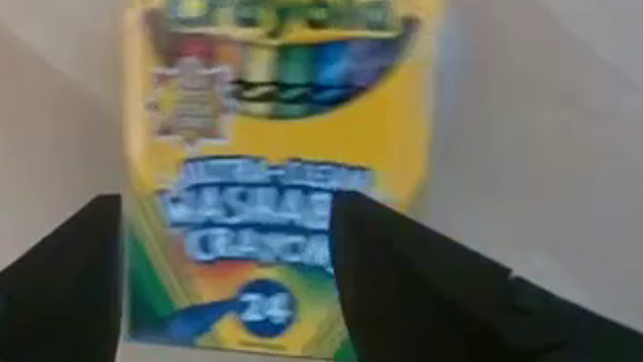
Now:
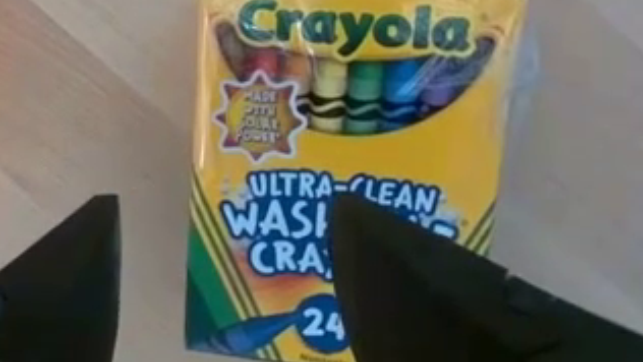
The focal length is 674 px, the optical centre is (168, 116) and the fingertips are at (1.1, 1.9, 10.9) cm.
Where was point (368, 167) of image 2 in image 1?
[301, 151]
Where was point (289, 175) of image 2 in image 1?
[225, 162]
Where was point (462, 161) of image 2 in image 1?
[392, 142]
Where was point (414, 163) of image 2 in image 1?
[344, 145]
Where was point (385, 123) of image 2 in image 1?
[315, 105]
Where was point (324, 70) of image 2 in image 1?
[253, 54]
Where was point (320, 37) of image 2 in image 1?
[249, 22]
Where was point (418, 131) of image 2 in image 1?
[347, 113]
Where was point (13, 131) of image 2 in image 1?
out of view
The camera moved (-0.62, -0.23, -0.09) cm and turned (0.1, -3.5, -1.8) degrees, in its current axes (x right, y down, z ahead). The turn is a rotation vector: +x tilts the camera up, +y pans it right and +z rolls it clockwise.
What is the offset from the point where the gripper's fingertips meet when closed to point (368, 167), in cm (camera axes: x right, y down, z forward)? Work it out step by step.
Match in image 1: (301, 151)
Lens distortion: small
Without the rotation = (301, 151) rotated by (-0.1, 3.5, 1.8) degrees = (343, 158)
Disparity in x = 343 - 368 = -25 px
Pixels from centre = 343 - 168 = 175 px
Depth = (focal length * move right - pixels from centre * move ahead) / disparity = (674 * (-0.62) - 175 * (-0.09)) / (-25) = (-417.88 - (-15.75)) / (-25) = -402.13 / (-25) = 16.1 cm
Right of the camera = (x - centre x) * depth / focal length = (368 - 168) * 16.1 / 674 = 4.8 cm
Down from the camera = (y - centre y) * depth / focal length = (167 - 116) * 16.1 / 674 = 1.2 cm
Offset = (right, down, depth) - fingertips = (4.8, 1.2, 16.1) - (1.1, 1.9, 10.9) = (3.7, -0.7, 5.2) cm
If I closed now, would that point be between the fingertips? no
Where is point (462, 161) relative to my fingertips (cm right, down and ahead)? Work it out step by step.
Match in image 1: (392, 142)
Lens distortion: small, but the parallax is too slight for a reliable depth
Estimated depth ~ 14.7 cm
Right of the camera = (x - centre x) * depth / focal length = (462 - 168) * 14.7 / 674 = 6.4 cm
Down from the camera = (y - centre y) * depth / focal length = (161 - 116) * 14.7 / 674 = 1.0 cm
Offset = (right, down, depth) - fingertips = (6.4, 1.0, 14.7) - (1.1, 1.9, 10.9) = (5.3, -0.9, 3.8) cm
If I closed now, would that point be between the fingertips? no
